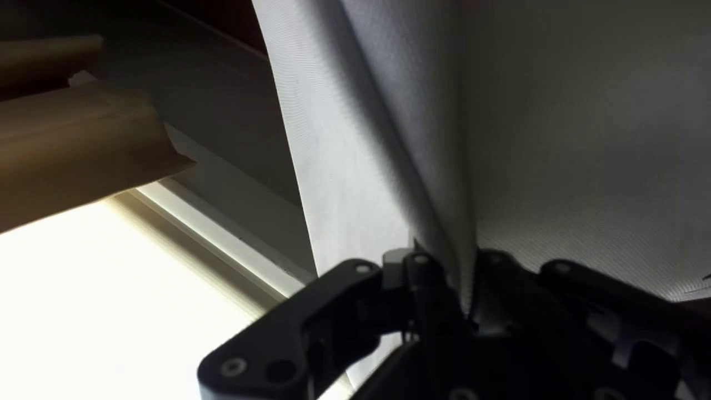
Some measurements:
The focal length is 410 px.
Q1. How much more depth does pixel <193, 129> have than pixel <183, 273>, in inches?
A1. Close to 14.1 in.

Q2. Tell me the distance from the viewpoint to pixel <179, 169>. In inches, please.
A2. Approximately 27.5 in.

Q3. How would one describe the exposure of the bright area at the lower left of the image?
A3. Overexposed and washed out

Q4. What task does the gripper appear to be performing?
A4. The gripper appears to be grasping and handling a piece of pale, cloth-like material.

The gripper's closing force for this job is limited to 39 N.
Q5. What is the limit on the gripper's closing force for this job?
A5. 39 N

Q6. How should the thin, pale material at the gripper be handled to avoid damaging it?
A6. Grip gently and avoid sharp tugs

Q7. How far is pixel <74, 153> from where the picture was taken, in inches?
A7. About 24.2 in.

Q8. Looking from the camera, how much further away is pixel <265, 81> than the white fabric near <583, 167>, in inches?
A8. The gap is 43.9 in.

